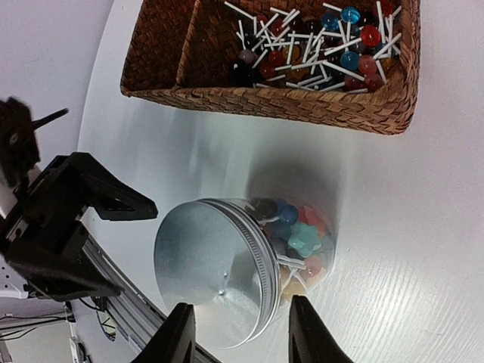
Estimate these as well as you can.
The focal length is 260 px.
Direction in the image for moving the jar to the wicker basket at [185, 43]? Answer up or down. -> Up
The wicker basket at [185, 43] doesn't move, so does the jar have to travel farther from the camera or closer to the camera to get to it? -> Farther
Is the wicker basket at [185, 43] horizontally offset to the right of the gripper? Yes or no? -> No
